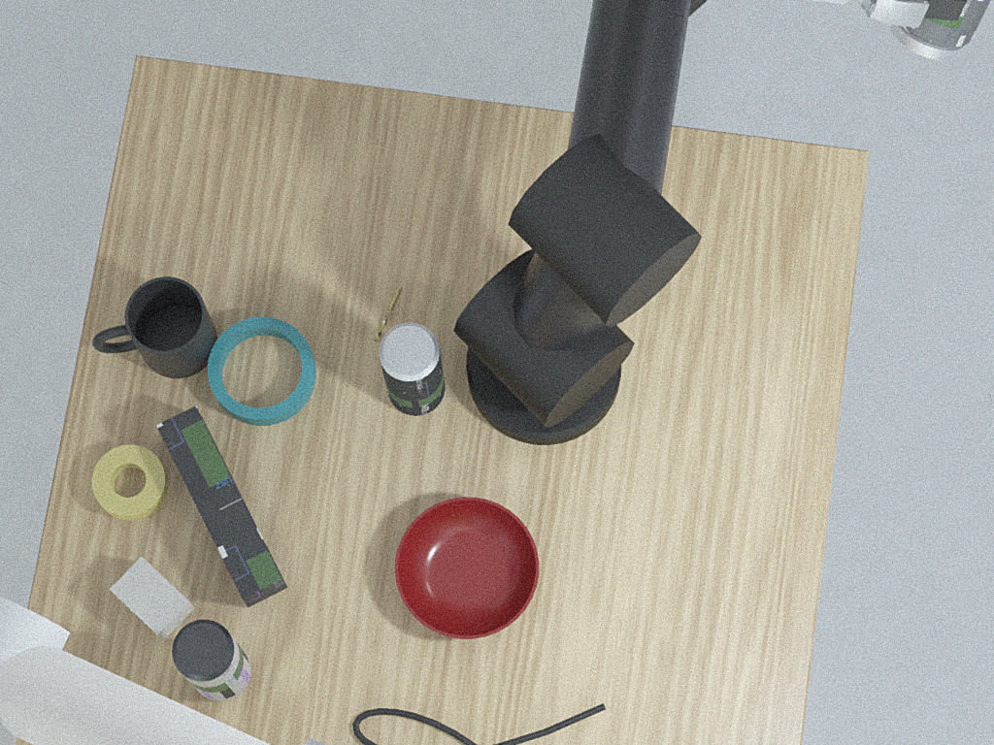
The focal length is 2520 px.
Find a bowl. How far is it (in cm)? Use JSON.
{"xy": [467, 567], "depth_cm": 227.6}
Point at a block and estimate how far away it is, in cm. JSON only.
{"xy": [152, 599], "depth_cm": 224.3}
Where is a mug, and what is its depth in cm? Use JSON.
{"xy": [165, 328], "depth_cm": 234.0}
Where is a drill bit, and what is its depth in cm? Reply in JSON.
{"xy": [388, 311], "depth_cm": 234.0}
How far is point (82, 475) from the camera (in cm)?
230.9
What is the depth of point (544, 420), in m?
2.19
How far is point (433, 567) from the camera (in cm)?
227.7
